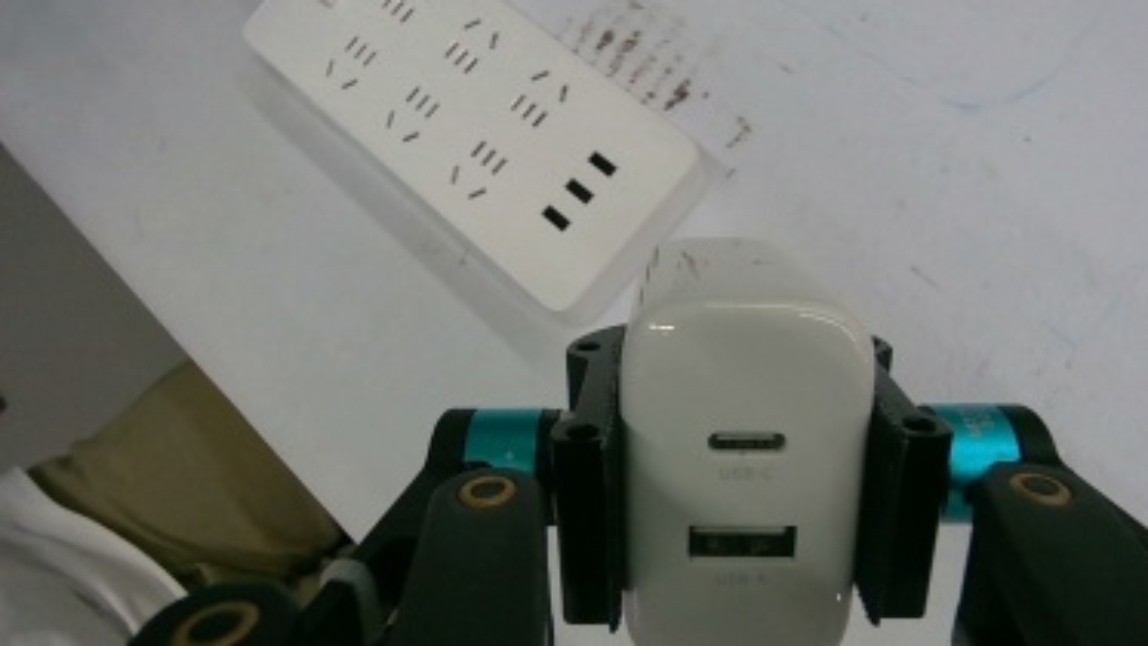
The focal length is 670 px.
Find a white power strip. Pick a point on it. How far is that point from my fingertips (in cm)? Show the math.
Where the fingertips would meet: at (704, 379), depth ~ 11.2 cm
White power strip: at (558, 173), depth ~ 26.5 cm
Ahead = object depth - fingertip depth = 26.5 - 11.2 = 15.3 cm
Right of the fingertips ~ -4.6 cm
Down from the fingertips ~ -7.3 cm
Distance = sqrt(ahead**2 + right**2 + down**2) = sqrt(15.3**2 + (-4.6)**2 + (-7.3)**2) = 17.6 cm
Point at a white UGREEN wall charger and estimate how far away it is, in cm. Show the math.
Position in the image: (749, 352)
Edge pixels: (626, 455), (863, 455)
Size in pixels = 863 - 626 = 237 px
Physical size ~ 3.0 cm
Depth = focal length * physical size / size in pixels = 670 * 3.0 / 237 = 8.5 cm
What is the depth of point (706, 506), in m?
0.085
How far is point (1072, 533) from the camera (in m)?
0.063
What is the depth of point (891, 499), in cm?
8.1
